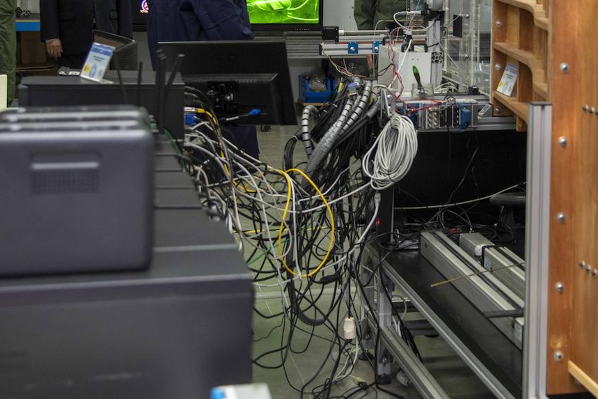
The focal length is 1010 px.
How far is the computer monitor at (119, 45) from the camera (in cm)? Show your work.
Endpoints: (94, 41), (136, 41)
Physical span: about 11.1 cm
Span in the image = 136 - 94 = 42 px
Distance from the camera = focal length * physical span / span in the image = 1010 * 11.1 / 42 = 266.9 cm
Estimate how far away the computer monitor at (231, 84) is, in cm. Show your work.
Endpoints: (155, 68), (289, 69)
Physical span: about 37.3 cm
Span in the image = sqrt((289 - 155)^2 + (69 - 68)^2) = 134 px
Distance from the camera = focal length * physical span / span in the image = 1010 * 37.3 / 134 = 281.1 cm
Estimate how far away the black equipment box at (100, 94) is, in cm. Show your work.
Endpoints: (22, 78), (183, 111)
Physical span: about 38.4 cm
Span in the image = sqrt((183 - 22)^2 + (111 - 78)^2) = 164 px
Distance from the camera = focal length * physical span / span in the image = 1010 * 38.4 / 164 = 236.5 cm
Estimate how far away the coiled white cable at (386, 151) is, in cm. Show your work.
Endpoints: (413, 122), (371, 187)
Physical span: about 21.5 cm
Span in the image = sqrt((413 - 371)^2 + (187 - 122)^2) = 77 px
Distance from the camera = focal length * physical span / span in the image = 1010 * 21.5 / 77 = 282.0 cm
